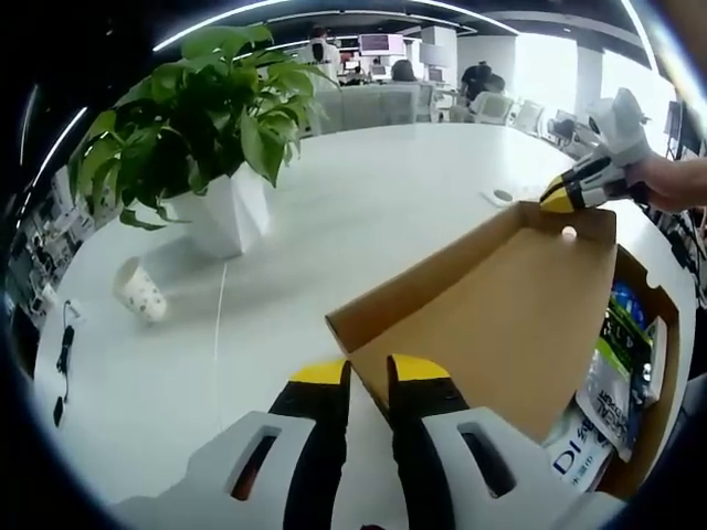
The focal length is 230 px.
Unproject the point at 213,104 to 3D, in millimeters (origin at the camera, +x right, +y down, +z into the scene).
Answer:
(-155, -157, 166)

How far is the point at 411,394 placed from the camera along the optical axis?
0.243 feet

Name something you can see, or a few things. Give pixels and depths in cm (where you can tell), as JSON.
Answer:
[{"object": "white counter", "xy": [331, 221], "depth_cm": 35.3}, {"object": "raised cardboard lid", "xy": [497, 298]}, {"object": "shoe box", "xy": [652, 364]}]

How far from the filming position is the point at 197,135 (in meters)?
0.170

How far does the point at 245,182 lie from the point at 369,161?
32.9 cm

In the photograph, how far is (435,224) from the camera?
0.331 meters

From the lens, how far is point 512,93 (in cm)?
335.9

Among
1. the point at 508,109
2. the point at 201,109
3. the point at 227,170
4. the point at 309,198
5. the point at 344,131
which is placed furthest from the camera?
the point at 508,109

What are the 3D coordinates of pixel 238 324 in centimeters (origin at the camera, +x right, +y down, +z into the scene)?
(-14.2, 7.6, 23.0)

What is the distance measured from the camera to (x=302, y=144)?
0.699m

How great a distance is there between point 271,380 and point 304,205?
0.294 metres

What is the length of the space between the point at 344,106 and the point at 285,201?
65.6 centimetres

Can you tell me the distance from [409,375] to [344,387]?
0.027 metres

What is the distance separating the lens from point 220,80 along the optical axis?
160 mm

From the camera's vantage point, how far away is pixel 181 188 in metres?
0.192

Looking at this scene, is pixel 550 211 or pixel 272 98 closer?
pixel 550 211

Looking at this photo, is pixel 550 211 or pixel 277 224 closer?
pixel 550 211

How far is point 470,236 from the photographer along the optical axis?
230mm
